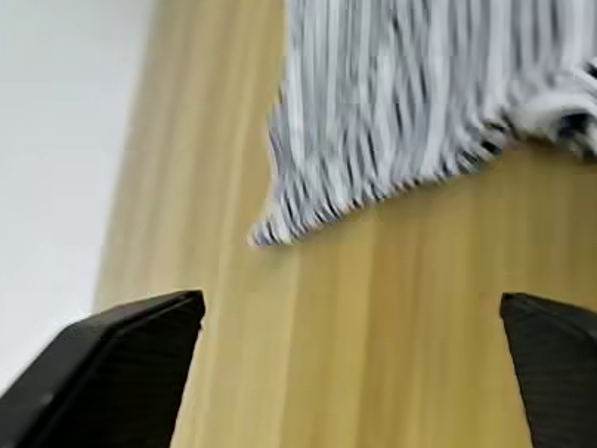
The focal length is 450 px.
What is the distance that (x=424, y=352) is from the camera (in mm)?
195

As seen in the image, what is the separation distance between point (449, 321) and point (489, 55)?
0.393ft

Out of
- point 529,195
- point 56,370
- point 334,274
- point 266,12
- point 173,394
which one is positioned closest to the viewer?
point 56,370

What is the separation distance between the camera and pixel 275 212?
0.333 metres

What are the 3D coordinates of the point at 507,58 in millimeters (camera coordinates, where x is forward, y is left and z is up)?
(189, -90, 71)

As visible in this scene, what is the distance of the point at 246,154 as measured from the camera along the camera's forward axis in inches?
15.83

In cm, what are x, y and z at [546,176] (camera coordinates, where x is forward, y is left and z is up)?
(16.8, -9.7, 1.9)

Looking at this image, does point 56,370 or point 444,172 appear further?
point 444,172

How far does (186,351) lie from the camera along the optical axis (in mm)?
93

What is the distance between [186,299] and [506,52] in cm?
17.3

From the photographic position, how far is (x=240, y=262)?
370 millimetres

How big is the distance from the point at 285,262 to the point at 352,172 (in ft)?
0.287

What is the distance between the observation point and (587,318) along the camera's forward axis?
0.220ft

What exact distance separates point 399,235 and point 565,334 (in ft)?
0.526

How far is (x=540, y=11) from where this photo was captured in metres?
0.180

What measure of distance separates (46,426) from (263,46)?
1.342ft

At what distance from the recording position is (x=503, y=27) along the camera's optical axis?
0.194 meters

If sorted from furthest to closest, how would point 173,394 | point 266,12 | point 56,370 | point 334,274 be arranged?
point 266,12 > point 334,274 > point 173,394 > point 56,370

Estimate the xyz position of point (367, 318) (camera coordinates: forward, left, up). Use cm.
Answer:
(23.3, -3.7, -5.1)

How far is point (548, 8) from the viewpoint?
177 mm

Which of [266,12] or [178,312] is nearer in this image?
[178,312]

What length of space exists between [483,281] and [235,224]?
0.252 m
